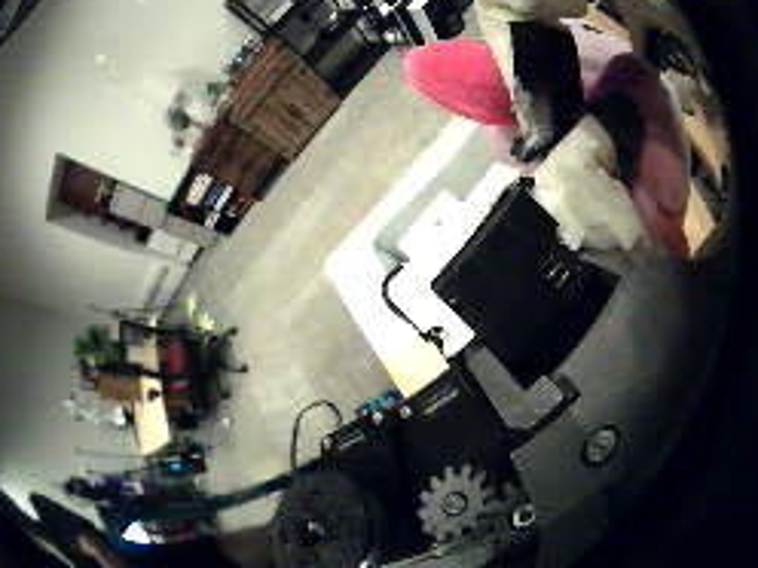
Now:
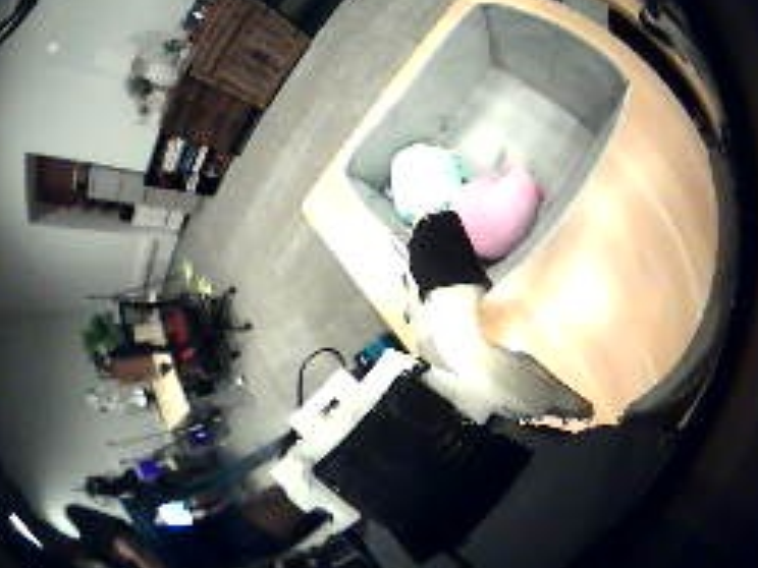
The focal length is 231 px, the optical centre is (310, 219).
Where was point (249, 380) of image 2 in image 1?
[236, 422]
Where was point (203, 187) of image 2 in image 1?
[221, 225]
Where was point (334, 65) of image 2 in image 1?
[361, 128]
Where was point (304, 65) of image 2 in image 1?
[332, 124]
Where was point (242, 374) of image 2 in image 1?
[231, 415]
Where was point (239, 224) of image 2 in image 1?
[252, 266]
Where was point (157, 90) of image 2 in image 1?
[194, 126]
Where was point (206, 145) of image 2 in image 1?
[231, 185]
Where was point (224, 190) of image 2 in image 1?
[240, 232]
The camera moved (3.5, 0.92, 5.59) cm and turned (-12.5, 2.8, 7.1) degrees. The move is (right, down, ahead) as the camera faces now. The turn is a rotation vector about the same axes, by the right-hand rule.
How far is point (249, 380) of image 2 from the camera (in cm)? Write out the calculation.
In image 1: (236, 422)
Lens distortion: too large to triangulate
Depth by eye ~ 183.5 cm
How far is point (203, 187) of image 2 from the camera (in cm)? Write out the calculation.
In image 1: (221, 225)
Lens distortion: small
Without the rotation = (221, 225) rotated by (12.5, -2.8, -7.1) degrees = (205, 186)
Shift in x = 205 - 203 = 2 px, too small to triangulate
Depth by eye ~ 255.8 cm
